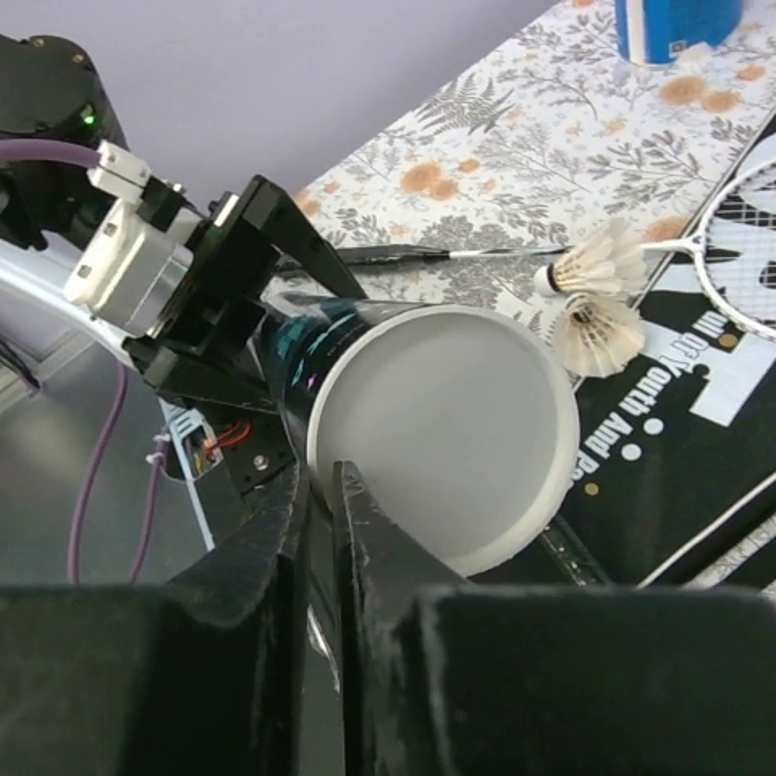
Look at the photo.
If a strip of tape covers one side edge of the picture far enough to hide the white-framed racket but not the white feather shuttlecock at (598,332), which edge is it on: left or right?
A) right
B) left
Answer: A)
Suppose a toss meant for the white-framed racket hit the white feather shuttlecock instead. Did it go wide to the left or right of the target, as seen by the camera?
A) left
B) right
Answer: A)
